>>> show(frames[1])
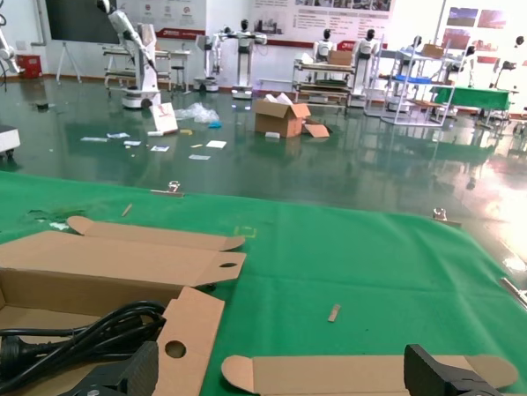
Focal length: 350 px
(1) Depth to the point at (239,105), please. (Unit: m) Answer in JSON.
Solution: {"result_m": 5.36}
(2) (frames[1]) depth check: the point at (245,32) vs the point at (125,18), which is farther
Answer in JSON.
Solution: {"result": "point at (245,32)"}
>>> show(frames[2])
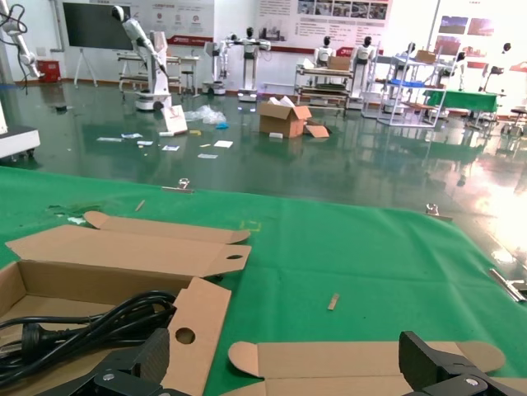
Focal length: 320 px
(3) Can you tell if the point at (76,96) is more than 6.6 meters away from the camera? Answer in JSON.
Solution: {"result": false}
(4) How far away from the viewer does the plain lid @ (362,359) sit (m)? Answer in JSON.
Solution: {"result_m": 0.36}
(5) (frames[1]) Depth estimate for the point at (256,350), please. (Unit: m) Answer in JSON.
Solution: {"result_m": 0.38}
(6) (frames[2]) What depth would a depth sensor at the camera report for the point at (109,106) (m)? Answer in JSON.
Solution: {"result_m": 4.70}
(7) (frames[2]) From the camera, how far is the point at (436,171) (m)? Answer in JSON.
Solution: {"result_m": 3.29}
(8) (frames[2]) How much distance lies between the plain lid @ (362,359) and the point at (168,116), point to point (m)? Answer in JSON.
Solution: {"result_m": 3.84}
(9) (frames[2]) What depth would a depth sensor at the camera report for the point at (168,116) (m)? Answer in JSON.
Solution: {"result_m": 3.79}
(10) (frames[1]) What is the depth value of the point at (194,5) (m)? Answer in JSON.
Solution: {"result_m": 5.29}
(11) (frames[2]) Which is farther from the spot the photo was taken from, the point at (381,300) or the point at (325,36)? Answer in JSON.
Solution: {"result": "point at (325,36)"}
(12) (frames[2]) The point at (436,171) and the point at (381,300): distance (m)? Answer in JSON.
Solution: {"result_m": 3.27}
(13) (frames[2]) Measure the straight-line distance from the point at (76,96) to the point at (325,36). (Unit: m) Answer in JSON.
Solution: {"result_m": 4.15}
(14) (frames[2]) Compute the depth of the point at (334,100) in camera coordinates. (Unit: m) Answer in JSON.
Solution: {"result_m": 5.57}
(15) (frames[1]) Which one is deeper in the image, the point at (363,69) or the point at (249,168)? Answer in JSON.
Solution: {"result": "point at (363,69)"}
